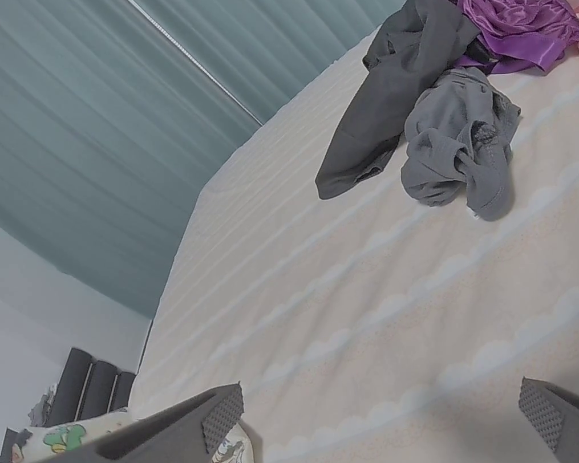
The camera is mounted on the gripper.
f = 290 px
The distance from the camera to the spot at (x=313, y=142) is 0.61 m.
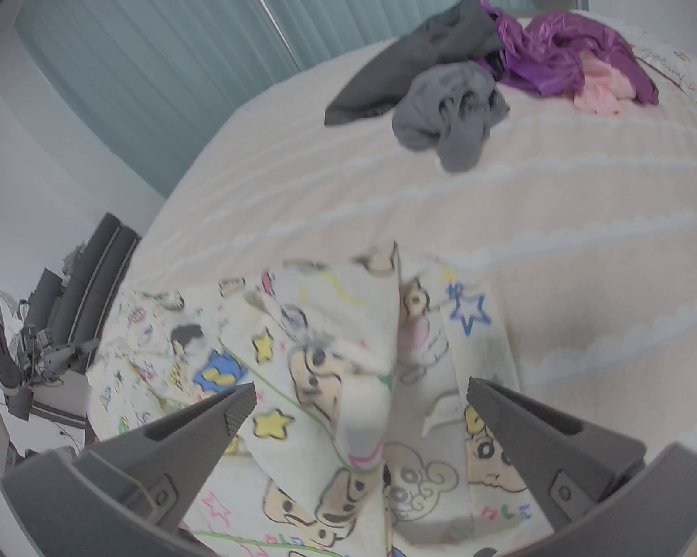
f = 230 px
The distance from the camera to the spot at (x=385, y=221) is 0.18 m.
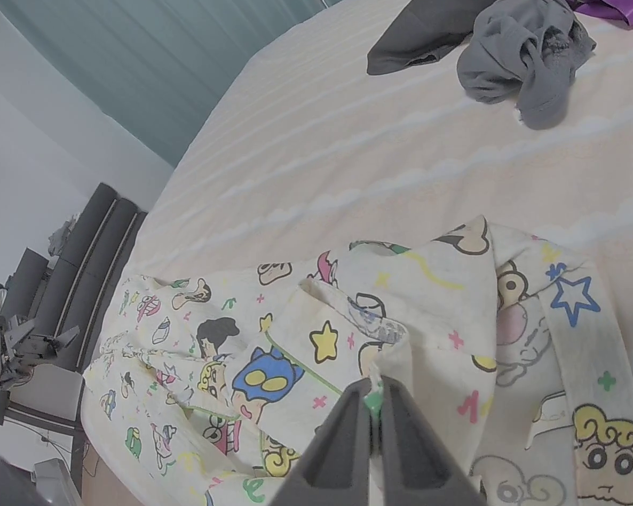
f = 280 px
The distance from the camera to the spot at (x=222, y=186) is 0.42 m.
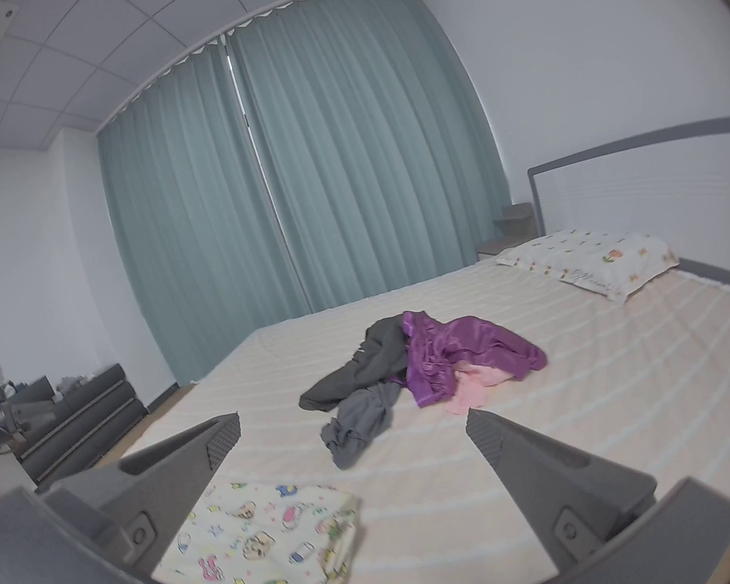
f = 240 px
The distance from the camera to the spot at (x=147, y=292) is 1.73 m.
